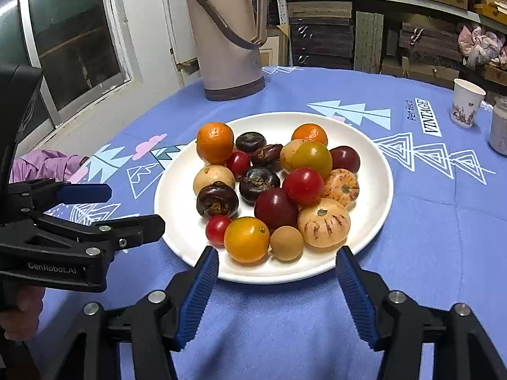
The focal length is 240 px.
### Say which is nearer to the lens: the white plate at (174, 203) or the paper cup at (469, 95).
The white plate

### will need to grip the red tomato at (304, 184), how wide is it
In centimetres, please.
3.2cm

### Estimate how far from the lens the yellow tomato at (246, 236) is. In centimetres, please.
17.8cm

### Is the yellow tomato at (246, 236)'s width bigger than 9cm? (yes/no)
No

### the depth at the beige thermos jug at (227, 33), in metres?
0.395m

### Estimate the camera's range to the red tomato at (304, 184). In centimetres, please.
19.2cm

